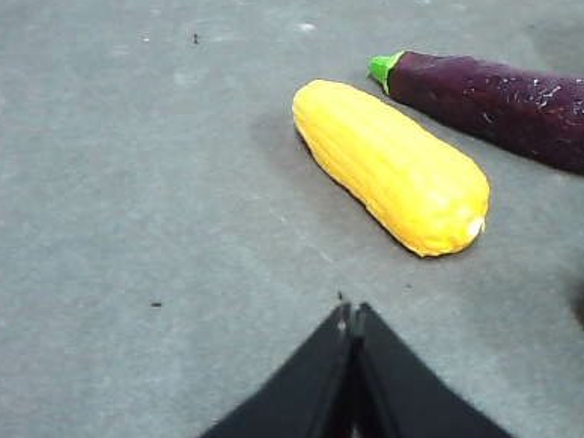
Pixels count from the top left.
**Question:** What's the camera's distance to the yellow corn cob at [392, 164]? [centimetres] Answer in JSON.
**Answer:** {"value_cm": 28.2}

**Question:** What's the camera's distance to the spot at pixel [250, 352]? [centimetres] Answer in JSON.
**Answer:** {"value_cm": 25.6}

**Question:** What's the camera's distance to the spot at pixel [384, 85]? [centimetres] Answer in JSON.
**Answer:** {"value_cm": 39.7}

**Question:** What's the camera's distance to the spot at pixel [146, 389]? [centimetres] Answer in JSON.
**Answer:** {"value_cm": 24.7}

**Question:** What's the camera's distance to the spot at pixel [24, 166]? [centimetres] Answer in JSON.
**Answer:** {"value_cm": 35.6}

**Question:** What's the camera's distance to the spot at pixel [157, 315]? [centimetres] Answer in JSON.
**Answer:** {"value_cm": 27.3}

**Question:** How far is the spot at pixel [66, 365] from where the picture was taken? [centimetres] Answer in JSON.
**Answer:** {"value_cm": 25.7}

